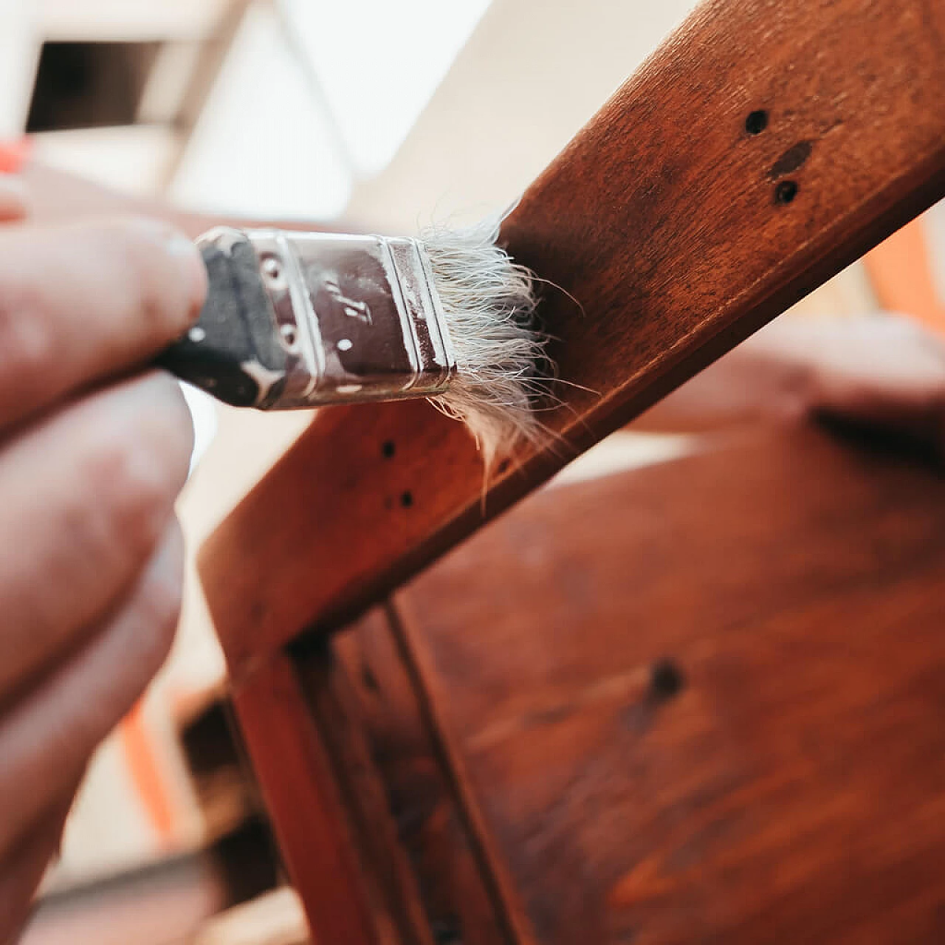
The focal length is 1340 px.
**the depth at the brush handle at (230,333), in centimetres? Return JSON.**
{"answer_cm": 27.5}

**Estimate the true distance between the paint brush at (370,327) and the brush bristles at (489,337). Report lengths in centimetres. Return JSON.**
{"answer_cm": 3.6}

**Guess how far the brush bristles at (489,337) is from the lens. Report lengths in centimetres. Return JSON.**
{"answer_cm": 32.3}

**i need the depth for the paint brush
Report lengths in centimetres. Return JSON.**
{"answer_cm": 30.0}

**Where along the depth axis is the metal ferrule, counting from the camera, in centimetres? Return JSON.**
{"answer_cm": 29.7}

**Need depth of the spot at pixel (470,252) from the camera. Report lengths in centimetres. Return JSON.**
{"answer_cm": 32.6}

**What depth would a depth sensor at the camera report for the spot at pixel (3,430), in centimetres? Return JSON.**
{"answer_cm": 24.1}

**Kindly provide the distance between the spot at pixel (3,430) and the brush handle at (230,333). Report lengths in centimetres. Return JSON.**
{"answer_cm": 5.3}

